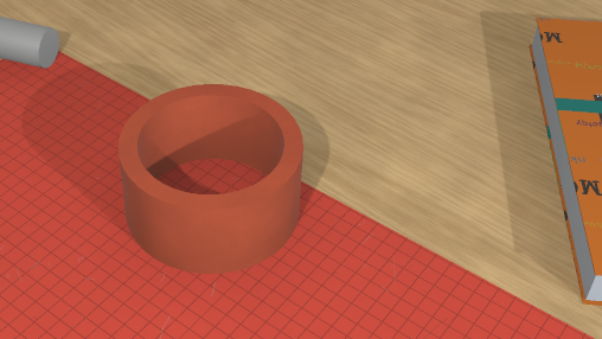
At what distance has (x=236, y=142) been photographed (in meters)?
0.502

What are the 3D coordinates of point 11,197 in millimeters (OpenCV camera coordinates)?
(-162, 16, 482)

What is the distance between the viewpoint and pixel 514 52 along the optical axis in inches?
23.71

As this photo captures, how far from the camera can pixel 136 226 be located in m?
0.453

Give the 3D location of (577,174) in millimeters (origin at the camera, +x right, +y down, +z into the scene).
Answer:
(147, 2, 486)

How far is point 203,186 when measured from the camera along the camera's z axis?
0.496 m

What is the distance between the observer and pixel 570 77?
547 millimetres

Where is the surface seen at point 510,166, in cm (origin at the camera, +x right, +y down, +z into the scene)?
(12.0, -0.2, 52.2)

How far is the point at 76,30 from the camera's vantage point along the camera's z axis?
1.968 ft

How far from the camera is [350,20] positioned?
0.622m

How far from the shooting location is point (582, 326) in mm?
443

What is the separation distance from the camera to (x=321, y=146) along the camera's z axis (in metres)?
0.526
